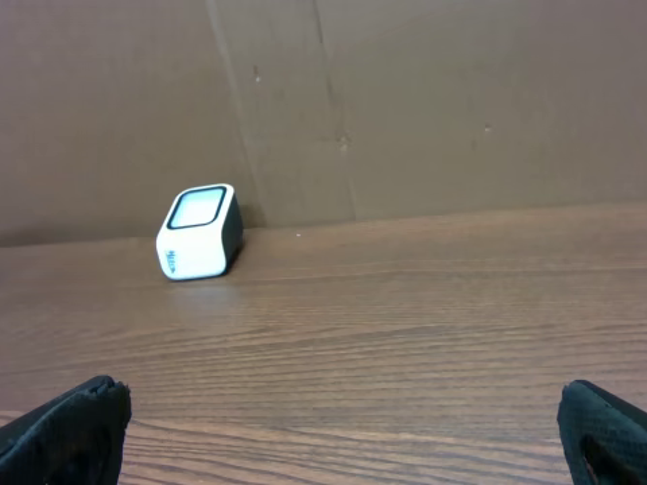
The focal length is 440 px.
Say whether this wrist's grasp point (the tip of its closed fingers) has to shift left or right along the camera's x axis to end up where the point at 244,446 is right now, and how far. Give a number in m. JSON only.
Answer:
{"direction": "left", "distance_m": 0.063}

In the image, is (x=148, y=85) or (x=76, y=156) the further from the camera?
(x=76, y=156)

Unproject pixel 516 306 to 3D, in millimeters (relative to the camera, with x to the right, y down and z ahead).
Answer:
(181, 60, 397)

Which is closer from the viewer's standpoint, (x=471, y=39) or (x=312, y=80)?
(x=471, y=39)

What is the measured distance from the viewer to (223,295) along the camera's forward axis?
20.88 inches

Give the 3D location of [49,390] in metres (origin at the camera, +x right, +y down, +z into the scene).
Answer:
(-0.262, 0.141, 0.433)

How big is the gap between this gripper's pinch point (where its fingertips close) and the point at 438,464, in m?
0.220

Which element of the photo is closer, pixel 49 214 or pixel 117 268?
pixel 117 268

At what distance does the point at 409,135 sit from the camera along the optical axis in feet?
1.902

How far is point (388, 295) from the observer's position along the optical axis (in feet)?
1.499

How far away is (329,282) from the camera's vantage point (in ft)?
1.669

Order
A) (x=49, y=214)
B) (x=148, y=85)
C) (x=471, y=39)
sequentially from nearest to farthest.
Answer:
(x=471, y=39) → (x=148, y=85) → (x=49, y=214)

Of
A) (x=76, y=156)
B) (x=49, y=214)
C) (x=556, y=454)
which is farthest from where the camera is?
(x=49, y=214)

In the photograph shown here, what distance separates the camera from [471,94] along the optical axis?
535mm

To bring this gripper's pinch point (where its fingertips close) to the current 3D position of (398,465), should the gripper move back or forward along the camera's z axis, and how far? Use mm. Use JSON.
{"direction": "forward", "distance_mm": 185}

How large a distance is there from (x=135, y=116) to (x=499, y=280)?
58.0 centimetres

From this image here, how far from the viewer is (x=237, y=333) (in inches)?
17.83

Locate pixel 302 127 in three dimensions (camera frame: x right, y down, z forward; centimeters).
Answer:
(-2.8, -16.2, 61.6)

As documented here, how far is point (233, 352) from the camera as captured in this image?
42.6 cm

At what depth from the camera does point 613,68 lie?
0.478 metres

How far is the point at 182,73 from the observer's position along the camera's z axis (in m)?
0.631

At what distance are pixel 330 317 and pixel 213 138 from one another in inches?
14.26

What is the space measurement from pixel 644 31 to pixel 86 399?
0.604 m

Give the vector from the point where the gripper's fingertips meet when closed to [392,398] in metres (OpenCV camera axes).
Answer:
(0.047, 0.085, 0.237)

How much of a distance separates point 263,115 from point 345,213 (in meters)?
0.184

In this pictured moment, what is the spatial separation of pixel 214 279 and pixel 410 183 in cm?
29.5

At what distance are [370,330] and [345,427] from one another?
0.111m
